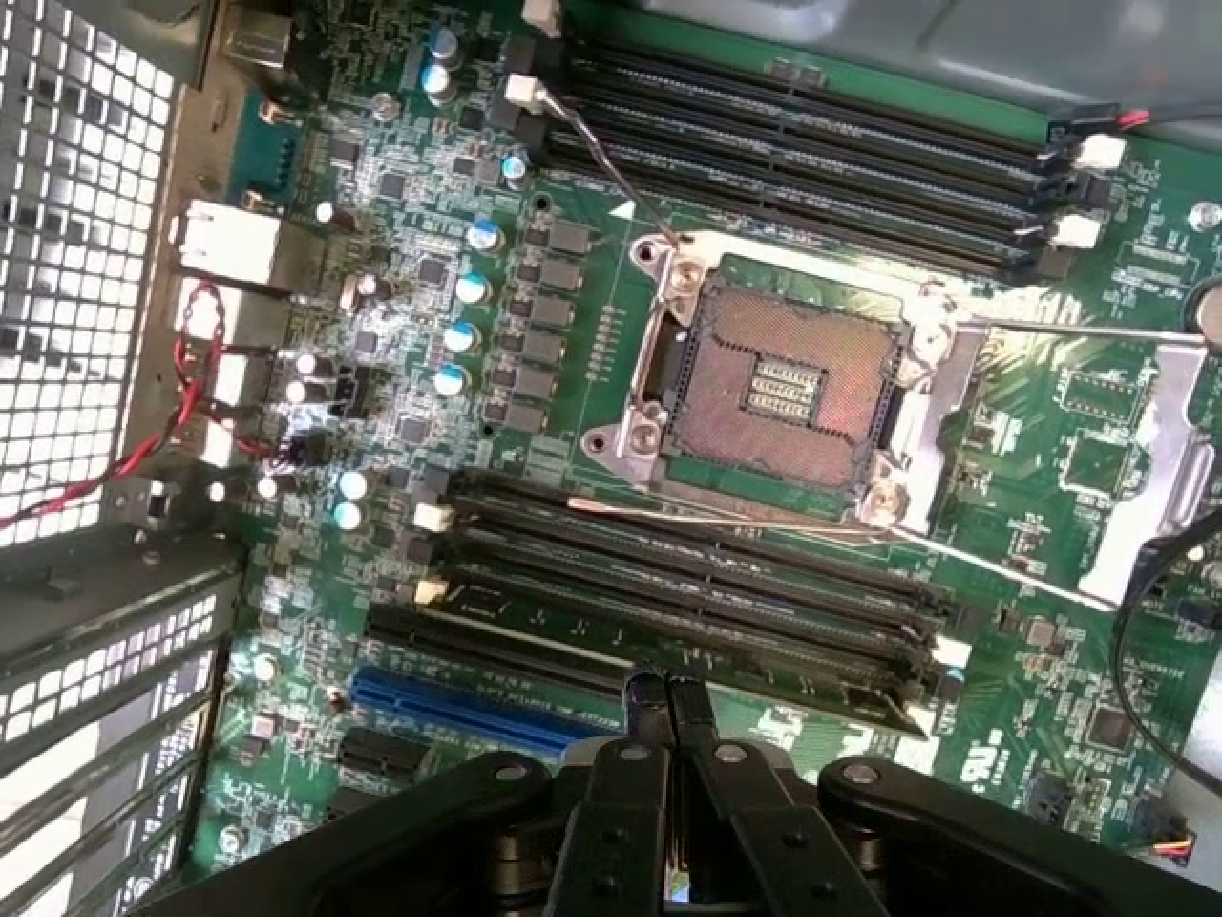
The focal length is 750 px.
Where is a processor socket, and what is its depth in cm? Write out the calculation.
Pixel: (783, 383)
Edge pixels: (642, 346), (939, 427)
Span in pixels = √((939 − 642)² + (427 − 346)²) = 308 px
True span ≈ 8.4 cm
Depth = focal length × true span ÷ span in pixels = 750 × 8.4 ÷ 308 = 20.5 cm
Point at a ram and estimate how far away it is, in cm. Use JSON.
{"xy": [575, 612], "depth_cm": 21.4}
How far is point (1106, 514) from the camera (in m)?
0.212
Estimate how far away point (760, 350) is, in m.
0.211
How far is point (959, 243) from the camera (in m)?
0.204
